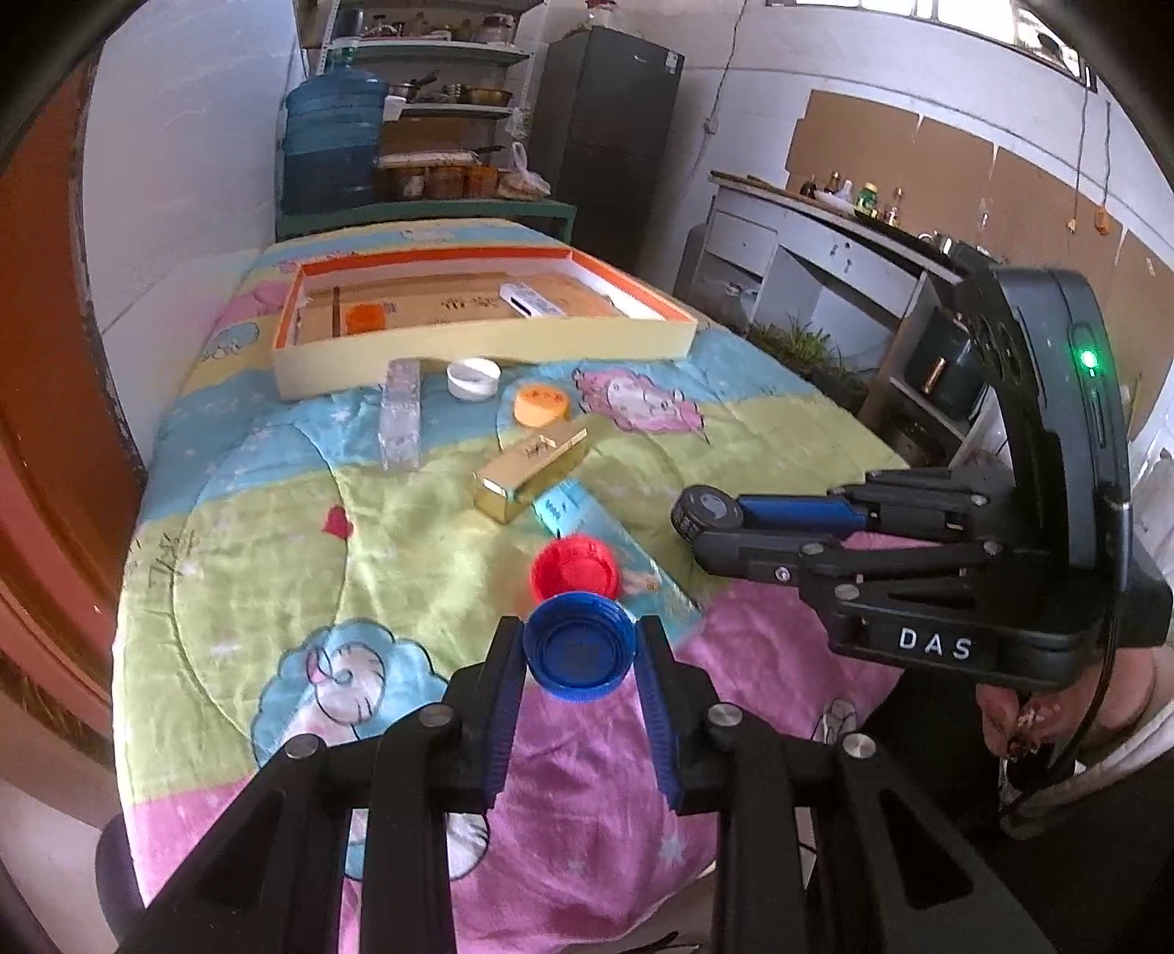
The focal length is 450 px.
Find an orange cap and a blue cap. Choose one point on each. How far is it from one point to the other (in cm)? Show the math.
Orange cap: pixel (540, 405), depth ≈ 22.9 cm
Blue cap: pixel (580, 637), depth ≈ 12.5 cm
Offset in the image plane ≈ 9.3 cm
Depth offset = 22.9 − 12.5 = 10.4 cm
Distance = √(offset in the image plane² + depth offset²) = √(9.3² + 10.4²) = 14.0 cm
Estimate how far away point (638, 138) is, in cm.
167.3
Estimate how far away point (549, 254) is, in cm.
44.4
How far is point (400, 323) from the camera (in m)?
0.295
